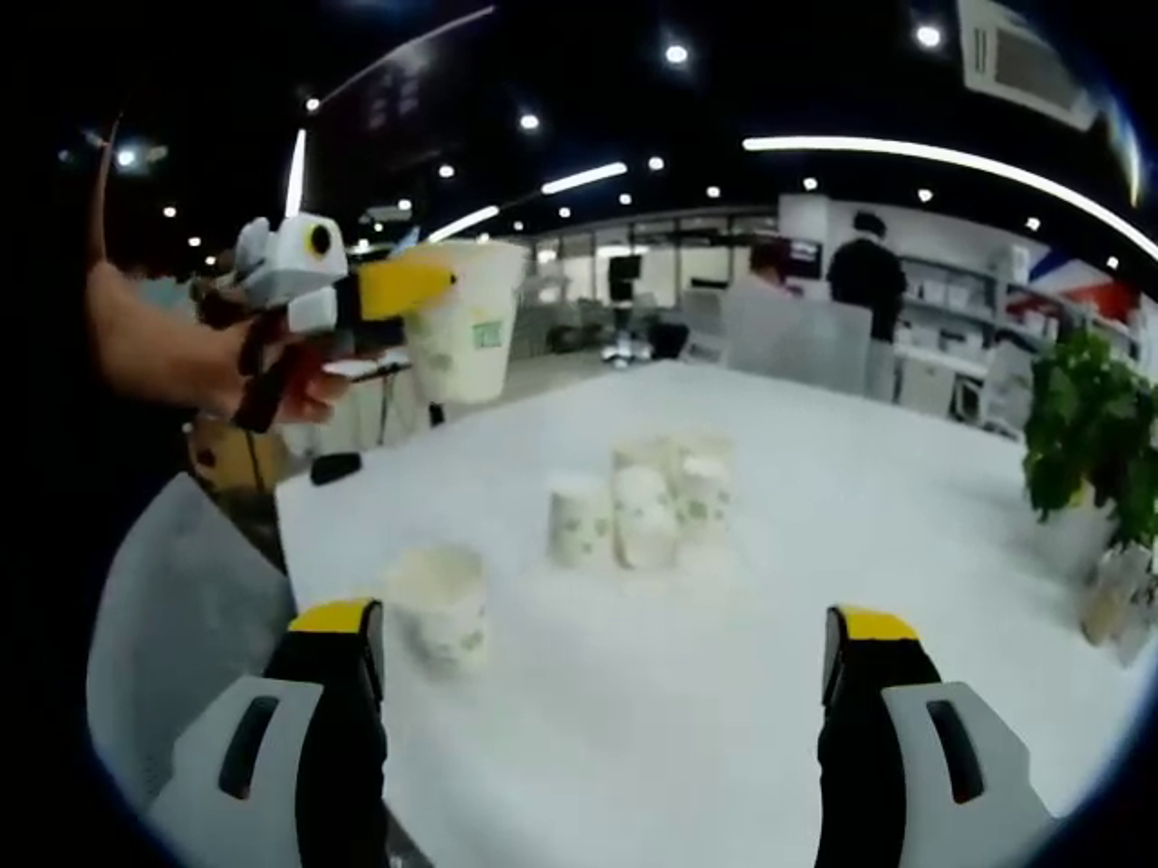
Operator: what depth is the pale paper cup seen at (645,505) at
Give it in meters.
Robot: 0.345 m
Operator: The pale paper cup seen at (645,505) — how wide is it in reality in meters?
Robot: 0.055 m
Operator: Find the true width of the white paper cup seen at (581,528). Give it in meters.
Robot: 0.056 m
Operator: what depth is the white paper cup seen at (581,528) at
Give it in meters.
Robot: 0.326 m
